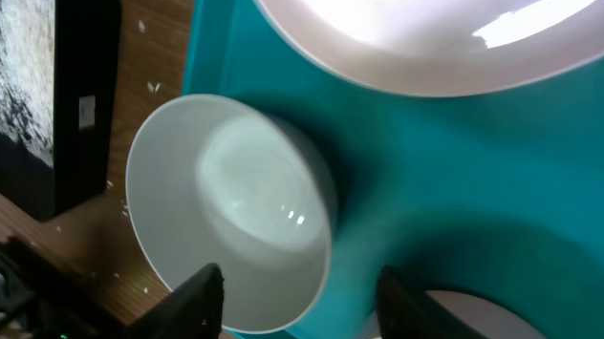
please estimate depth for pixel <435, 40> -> 13.0 cm
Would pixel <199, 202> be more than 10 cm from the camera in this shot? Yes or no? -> yes
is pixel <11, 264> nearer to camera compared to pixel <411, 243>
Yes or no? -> no
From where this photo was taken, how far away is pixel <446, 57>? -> 12.8 cm
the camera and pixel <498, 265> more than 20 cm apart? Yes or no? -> no
